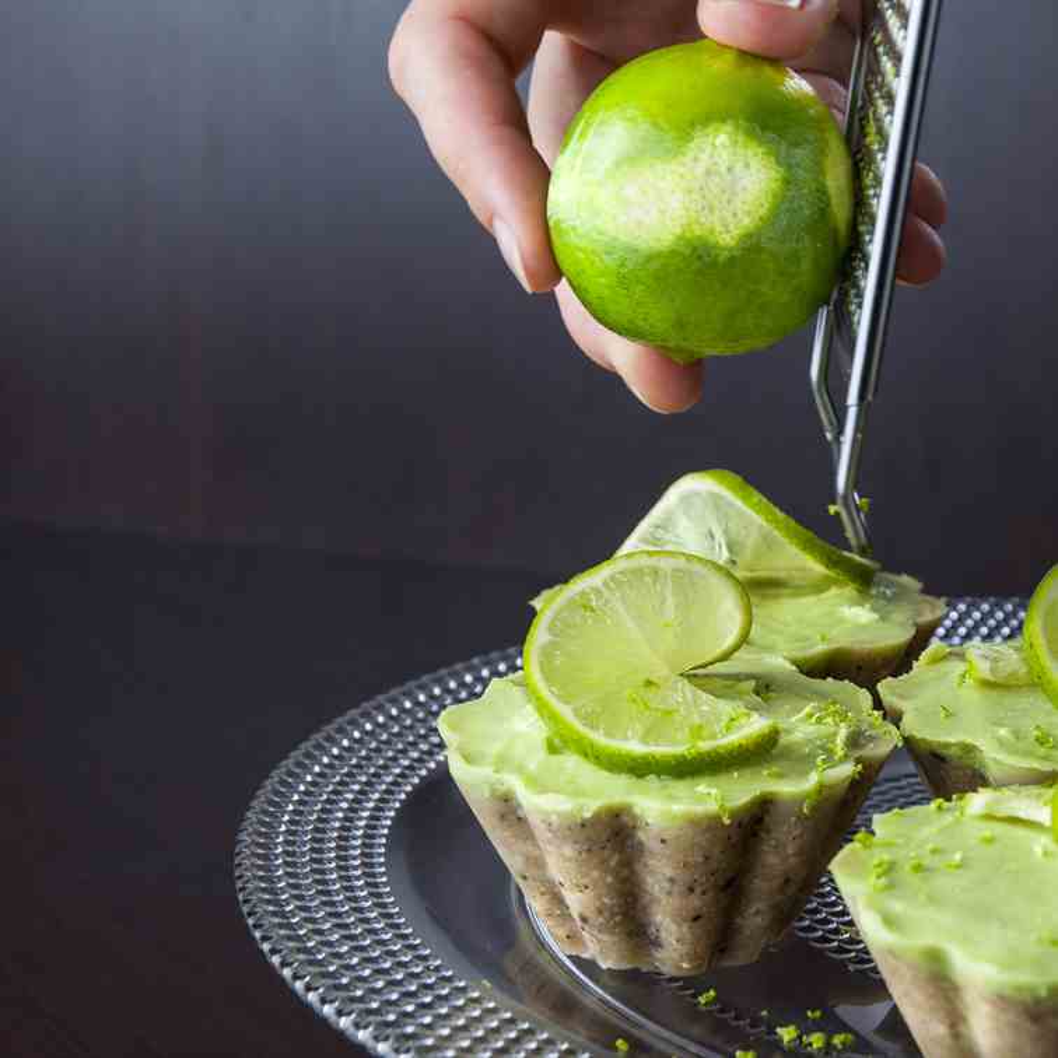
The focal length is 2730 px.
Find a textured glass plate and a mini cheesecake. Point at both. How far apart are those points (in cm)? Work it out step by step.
Textured glass plate: at (470, 935), depth ≈ 48.9 cm
Mini cheesecake: at (673, 829), depth ≈ 45.7 cm
Gap across the image ≈ 4.1 cm
Depth gap = 48.9 − 45.7 = 3.2 cm
Distance = √(gap across the image² + depth gap²) = √(4.1² + 3.2²) = 5.2 cm
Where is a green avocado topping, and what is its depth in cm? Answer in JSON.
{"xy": [585, 790], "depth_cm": 46.5}
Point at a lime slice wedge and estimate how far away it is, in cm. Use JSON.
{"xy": [741, 532], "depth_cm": 56.1}
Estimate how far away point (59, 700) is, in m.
0.632
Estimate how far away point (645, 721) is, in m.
0.470
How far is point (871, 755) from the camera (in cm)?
47.4
